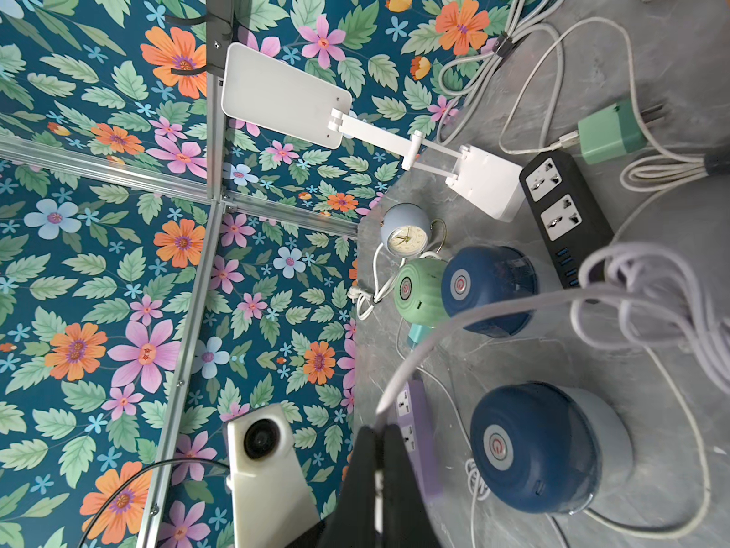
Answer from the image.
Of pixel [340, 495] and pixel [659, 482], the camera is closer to pixel [340, 495].
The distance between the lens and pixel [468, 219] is 47.3 cm.
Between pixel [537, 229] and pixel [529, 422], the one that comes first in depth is pixel [529, 422].
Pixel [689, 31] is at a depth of 25.1 cm.
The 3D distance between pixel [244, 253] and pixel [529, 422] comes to 82.3 cm.
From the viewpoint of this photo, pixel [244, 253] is 88.7 cm away.
